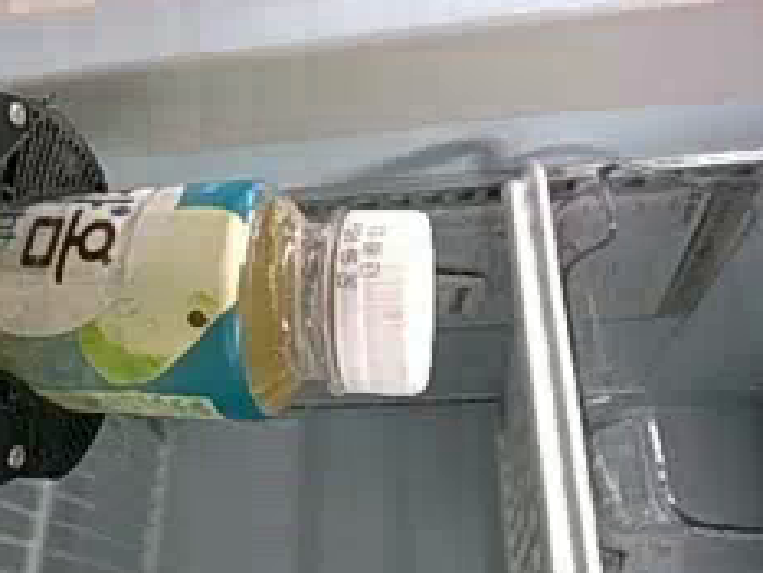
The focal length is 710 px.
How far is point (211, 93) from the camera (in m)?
0.264
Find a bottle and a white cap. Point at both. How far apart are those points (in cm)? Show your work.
Bottle: pixel (165, 299), depth ≈ 13.2 cm
White cap: pixel (381, 270), depth ≈ 13.6 cm
Difference in the image plane ≈ 4.1 cm
Depth difference = 13.6 − 13.2 = 0.4 cm
Total distance = √(difference in the image plane² + depth difference²) = √(4.1² + 0.4²) = 4.1 cm
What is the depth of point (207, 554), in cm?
56.8
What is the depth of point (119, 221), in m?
0.141
